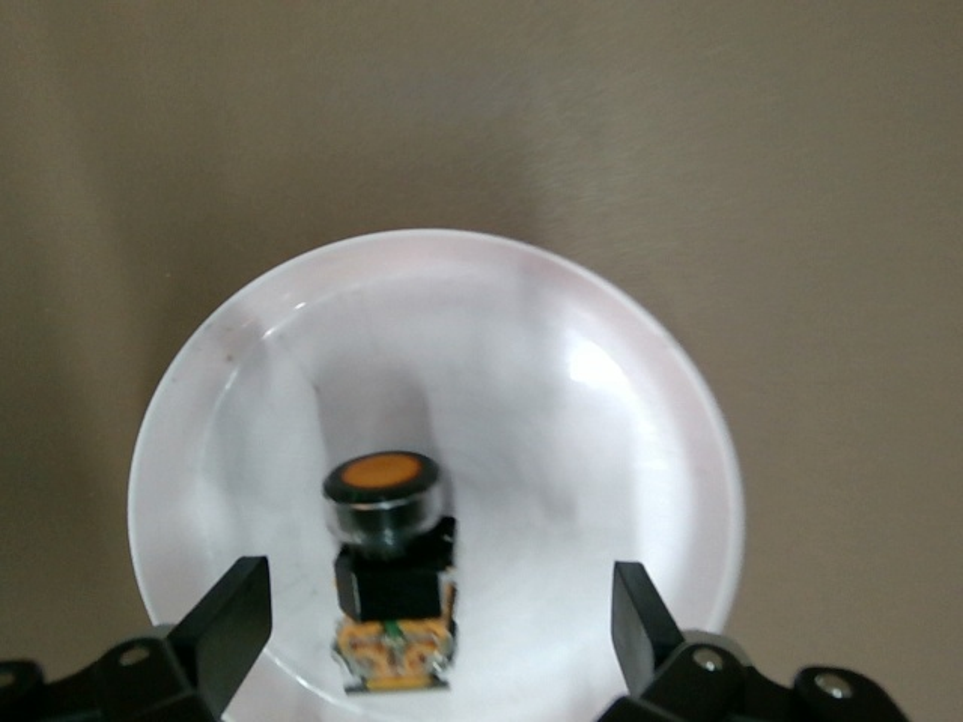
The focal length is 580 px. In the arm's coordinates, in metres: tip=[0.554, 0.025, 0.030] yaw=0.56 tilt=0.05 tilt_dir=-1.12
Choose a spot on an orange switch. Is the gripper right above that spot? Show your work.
Orange switch: pixel (388, 566)
Spot straight below the gripper: (446, 575)
Error right in the picture: about -0.016 m
Error up in the picture: about 0.004 m
Picture right, in the arm's axes = (cos(yaw), sin(yaw)) = (cos(0.56), sin(0.56)) = (0.847, 0.531)
Picture up, in the arm's axes = (-sin(yaw), cos(yaw)) = (-0.531, 0.847)
Move = error right * picture right + error up * picture up = -0.016 * (0.847, 0.531) + 0.004 * (-0.531, 0.847) = (-0.016, -0.005) m
New position = tip + move = (0.554, 0.025) + (-0.016, -0.005) = (0.538, 0.020) m
Distance to move = sqrt((-0.016)^2 + (-0.005)^2) = 0.017 m
Lined up (within 0.02 m)? 0.017 < 0.02, so yes
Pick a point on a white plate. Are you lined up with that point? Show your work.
White plate: pixel (602, 423)
Spot straight below the gripper: (446, 575)
Error right in the picture: about 0.048 m
Error up in the picture: about 0.037 m
Picture right, in the arm's axes = (cos(yaw), sin(yaw)) = (cos(0.56), sin(0.56)) = (0.847, 0.531)
Picture up, in the arm's axes = (-sin(yaw), cos(yaw)) = (-0.531, 0.847)
Move = error right * picture right + error up * picture up = 0.048 * (0.847, 0.531) + 0.037 * (-0.531, 0.847) = (0.021, 0.057) m
New position = tip + move = (0.554, 0.025) + (0.021, 0.057) = (0.575, 0.082) m
Distance to move = sqrt(0.021^2 + 0.057^2) = 0.061 m
Lined up (within 0.02 m)? 0.061 >= 0.02, so no
